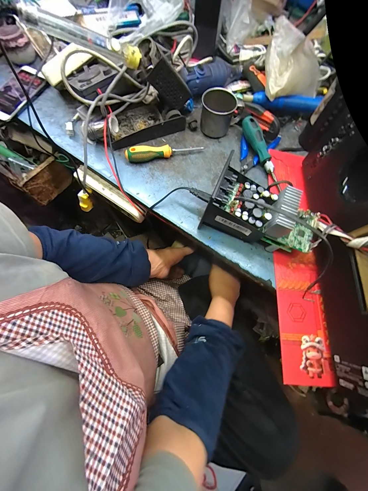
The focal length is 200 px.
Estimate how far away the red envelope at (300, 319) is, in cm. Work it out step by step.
Endpoints: (298, 251), (309, 387)
Physical size ≈ 22.2 cm
Apparent size = √((309 - 298)² + (387 - 251)²) = 136 px
Depth = focal length · physical size / apparent size = 200 · 22.2 / 136 = 32.6 cm
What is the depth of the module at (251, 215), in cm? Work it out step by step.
Endpoints: (208, 201), (313, 245)
Physical size ≈ 18.6 cm
Apparent size = √((313 - 208)² + (245 - 201)²) = 114 px
Depth = focal length · physical size / apparent size = 200 · 18.6 / 114 = 32.6 cm
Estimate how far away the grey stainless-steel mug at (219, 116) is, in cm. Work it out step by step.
Endpoints: (218, 87), (218, 138)
Physical size ≈ 10.6 cm
Apparent size = 138 - 87 = 51 px
Depth = focal length · physical size / apparent size = 200 · 10.6 / 51 = 41.6 cm
